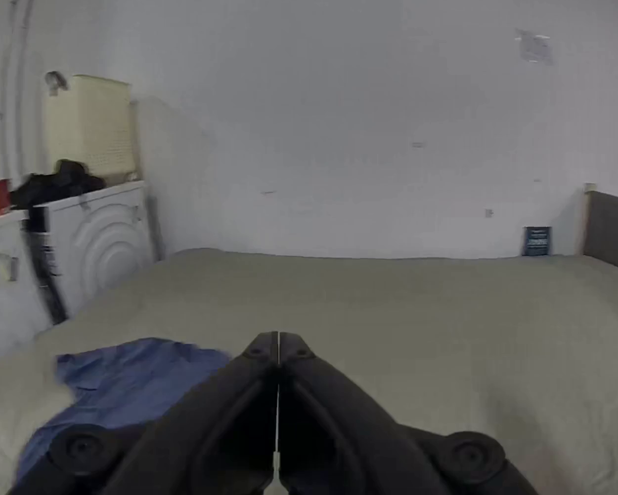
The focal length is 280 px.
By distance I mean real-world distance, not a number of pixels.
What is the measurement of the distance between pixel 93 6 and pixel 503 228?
2644 mm

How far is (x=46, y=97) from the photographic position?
0.714 metres

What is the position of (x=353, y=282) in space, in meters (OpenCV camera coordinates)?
(0.150, 0.119, 0.932)

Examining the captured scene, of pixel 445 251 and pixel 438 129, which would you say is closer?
pixel 438 129

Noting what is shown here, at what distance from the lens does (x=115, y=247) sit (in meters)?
0.959

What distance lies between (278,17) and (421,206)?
1034 millimetres

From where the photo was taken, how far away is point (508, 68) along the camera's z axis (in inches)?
34.27

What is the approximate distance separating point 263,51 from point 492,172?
1.125m

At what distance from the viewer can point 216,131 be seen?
113.8cm

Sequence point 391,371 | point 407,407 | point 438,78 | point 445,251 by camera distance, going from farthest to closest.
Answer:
point 445,251
point 438,78
point 391,371
point 407,407

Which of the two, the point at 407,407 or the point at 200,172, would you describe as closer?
the point at 407,407

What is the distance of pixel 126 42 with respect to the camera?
1.013 meters

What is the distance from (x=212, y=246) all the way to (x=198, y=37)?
3.380 ft

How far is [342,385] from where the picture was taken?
79 millimetres

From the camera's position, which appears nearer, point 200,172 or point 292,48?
point 292,48

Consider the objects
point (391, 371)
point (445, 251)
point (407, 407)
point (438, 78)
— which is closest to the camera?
point (407, 407)

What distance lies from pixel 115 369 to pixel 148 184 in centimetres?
107.2

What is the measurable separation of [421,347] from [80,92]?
1.425m

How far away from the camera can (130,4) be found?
92.6cm

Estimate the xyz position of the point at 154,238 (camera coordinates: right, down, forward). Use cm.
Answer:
(-83.6, -3.3, 136.4)

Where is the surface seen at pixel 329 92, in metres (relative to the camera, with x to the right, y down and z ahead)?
(0.093, -0.629, 1.028)

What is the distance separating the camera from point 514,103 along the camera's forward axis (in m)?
0.919

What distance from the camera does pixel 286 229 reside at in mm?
1239
